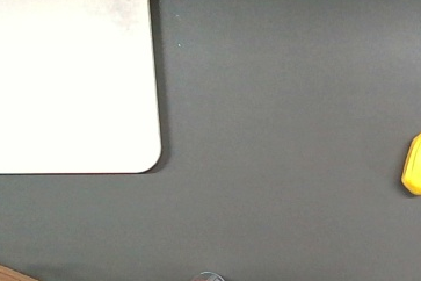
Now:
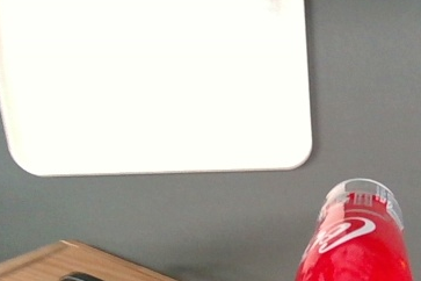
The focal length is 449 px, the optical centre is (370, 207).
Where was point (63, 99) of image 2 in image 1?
out of view
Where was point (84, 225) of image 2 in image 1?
out of view
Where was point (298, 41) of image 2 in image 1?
[148, 54]
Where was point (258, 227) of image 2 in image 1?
[113, 228]
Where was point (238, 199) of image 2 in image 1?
[94, 201]
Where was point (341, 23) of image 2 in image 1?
[188, 38]
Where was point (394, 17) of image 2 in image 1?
[238, 34]
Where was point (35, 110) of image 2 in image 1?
out of view
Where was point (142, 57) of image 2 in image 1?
out of view
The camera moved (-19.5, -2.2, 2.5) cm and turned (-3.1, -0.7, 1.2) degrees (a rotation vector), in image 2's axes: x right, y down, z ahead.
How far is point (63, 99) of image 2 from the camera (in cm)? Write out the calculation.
In image 1: out of view, so can't triangulate
Depth: about 54.4 cm
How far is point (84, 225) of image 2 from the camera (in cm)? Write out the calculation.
In image 1: out of view, so can't triangulate
Depth: about 57.9 cm
